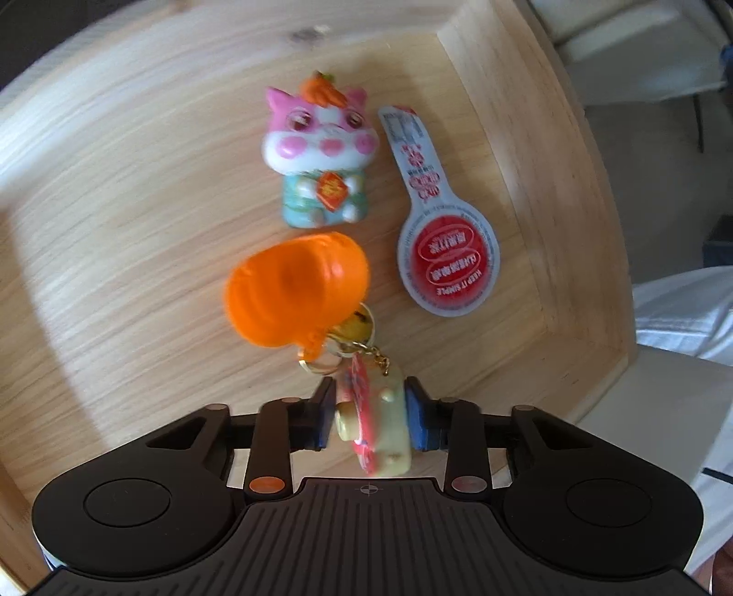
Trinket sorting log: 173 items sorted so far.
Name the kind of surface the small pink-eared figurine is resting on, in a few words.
A light wooden surface
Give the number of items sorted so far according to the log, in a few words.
173 items
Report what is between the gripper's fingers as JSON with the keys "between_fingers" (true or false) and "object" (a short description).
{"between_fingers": true, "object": "small pale charm with a pink part, on a gold ring"}
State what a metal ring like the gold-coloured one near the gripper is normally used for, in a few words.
Holding keys or charms together
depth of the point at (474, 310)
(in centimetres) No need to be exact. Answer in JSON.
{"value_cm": 19}
